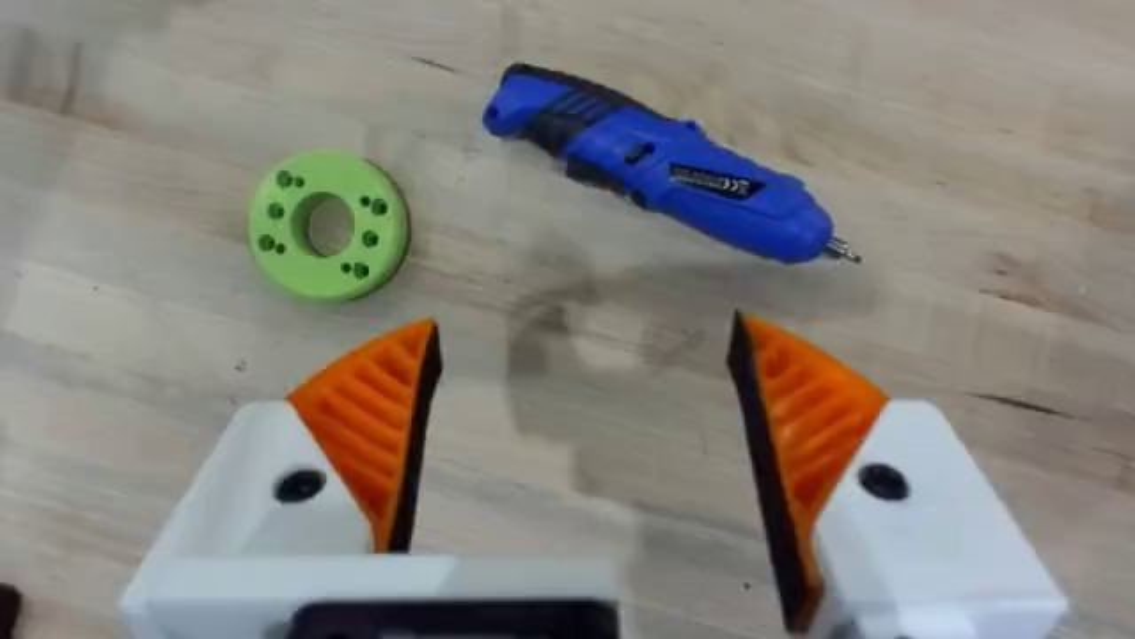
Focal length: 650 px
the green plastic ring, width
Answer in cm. 9.1
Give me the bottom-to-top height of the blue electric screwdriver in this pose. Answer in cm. 5.4
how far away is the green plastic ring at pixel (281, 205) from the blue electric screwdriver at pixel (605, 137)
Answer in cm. 19.1
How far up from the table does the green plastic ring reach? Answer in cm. 1.9
